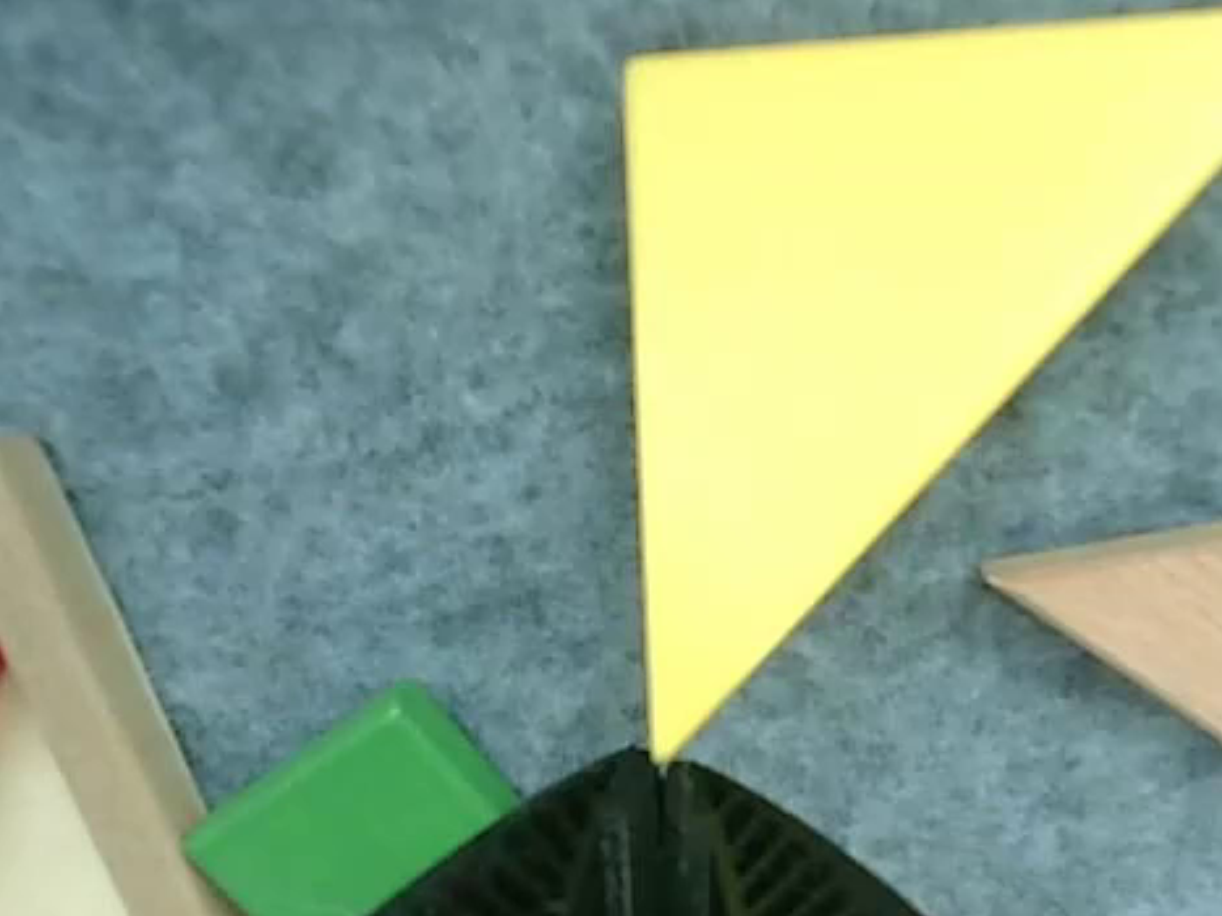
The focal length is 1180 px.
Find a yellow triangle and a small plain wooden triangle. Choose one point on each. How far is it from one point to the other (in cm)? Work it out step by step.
Yellow triangle: pixel (880, 276), depth ≈ 11.1 cm
Small plain wooden triangle: pixel (1194, 629), depth ≈ 12.8 cm
Difference across the image ≈ 5.0 cm
Depth difference = 12.8 − 11.1 = 1.7 cm
Distance = √(difference across the image² + depth difference²) = √(5.0² + 1.7²) = 5.3 cm
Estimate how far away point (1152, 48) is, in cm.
10.6
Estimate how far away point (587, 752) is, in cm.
14.4
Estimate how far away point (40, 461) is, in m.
0.135
